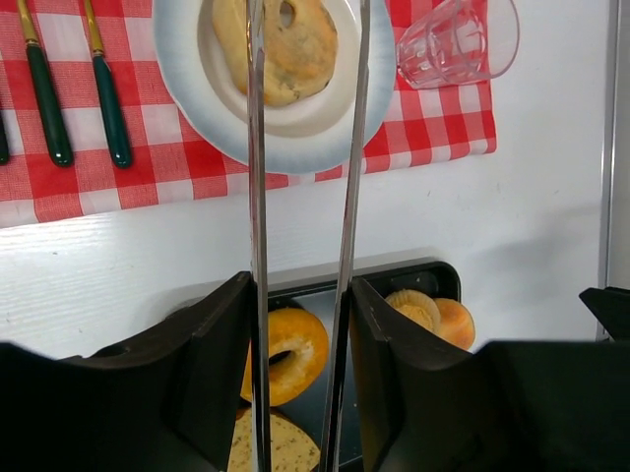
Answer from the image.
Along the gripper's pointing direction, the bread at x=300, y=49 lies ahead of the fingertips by 224 mm.
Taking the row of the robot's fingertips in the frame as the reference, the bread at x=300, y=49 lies above it.
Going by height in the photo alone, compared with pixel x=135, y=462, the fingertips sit higher.
